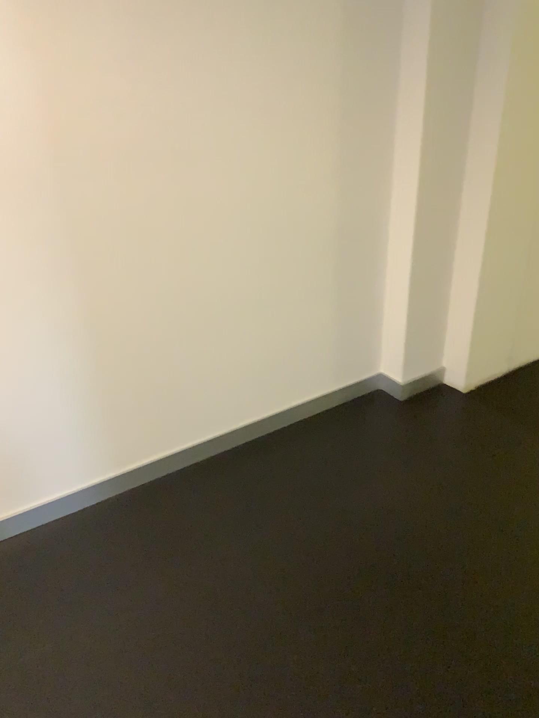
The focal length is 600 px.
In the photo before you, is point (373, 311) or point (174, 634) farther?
point (373, 311)

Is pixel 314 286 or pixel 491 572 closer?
pixel 491 572

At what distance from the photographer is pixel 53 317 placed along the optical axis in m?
1.77

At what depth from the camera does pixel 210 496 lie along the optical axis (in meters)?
2.11

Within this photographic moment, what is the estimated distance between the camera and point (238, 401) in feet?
7.52

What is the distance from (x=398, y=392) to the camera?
2.60m

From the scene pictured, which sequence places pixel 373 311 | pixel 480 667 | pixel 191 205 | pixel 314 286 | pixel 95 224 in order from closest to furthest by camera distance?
pixel 480 667
pixel 95 224
pixel 191 205
pixel 314 286
pixel 373 311

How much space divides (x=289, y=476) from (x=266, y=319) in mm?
580

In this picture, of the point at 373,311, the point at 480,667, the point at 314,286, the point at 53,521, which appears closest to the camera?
the point at 480,667

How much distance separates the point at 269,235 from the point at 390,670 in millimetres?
1367

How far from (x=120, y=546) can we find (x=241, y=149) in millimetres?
1314

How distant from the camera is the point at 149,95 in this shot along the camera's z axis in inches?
65.8

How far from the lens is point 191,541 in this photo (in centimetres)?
192

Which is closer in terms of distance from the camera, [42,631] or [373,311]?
[42,631]

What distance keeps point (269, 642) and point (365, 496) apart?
0.65 meters

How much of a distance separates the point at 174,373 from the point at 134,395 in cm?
15

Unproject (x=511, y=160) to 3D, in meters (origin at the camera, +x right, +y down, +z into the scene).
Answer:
(0.89, -0.73, 2.23)

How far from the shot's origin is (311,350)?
2.40m

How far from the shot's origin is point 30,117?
1542 mm

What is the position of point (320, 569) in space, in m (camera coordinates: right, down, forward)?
(0.15, 0.64, 1.80)

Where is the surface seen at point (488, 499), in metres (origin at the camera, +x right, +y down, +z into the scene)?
(0.74, 0.48, 2.04)

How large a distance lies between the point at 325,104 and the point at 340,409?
1203mm

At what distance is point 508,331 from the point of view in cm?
264
